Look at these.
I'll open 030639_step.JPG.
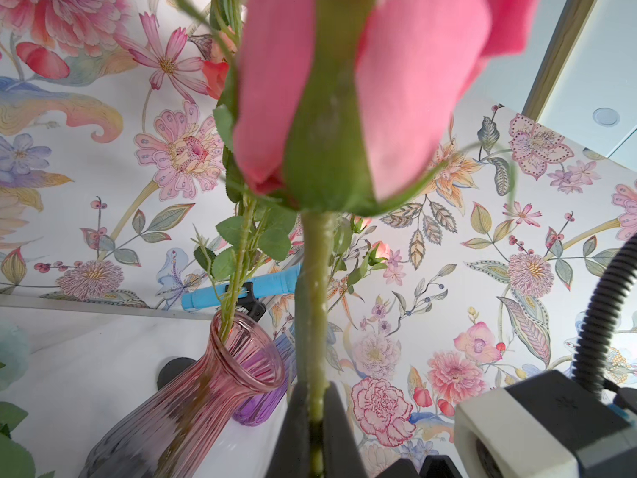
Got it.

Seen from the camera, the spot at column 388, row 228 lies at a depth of 82.9 cm.
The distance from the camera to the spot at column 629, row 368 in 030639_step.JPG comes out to 57.6 cm.
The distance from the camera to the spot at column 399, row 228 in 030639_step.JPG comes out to 81.6 cm.
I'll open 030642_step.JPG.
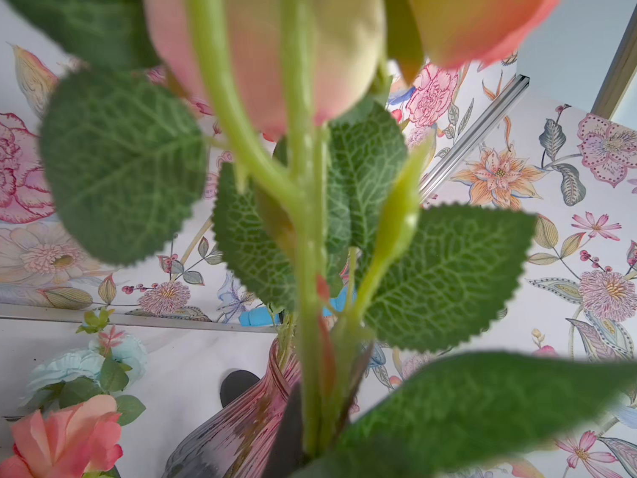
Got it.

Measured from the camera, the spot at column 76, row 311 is 44.0 cm away.
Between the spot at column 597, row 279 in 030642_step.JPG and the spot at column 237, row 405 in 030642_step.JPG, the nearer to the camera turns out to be the spot at column 237, row 405 in 030642_step.JPG.
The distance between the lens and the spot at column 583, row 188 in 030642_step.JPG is 67.1 cm.
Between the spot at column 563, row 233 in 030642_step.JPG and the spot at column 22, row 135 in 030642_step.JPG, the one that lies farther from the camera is the spot at column 563, row 233 in 030642_step.JPG.
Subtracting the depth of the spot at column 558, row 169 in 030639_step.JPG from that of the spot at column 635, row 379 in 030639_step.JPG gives -14.4 cm.
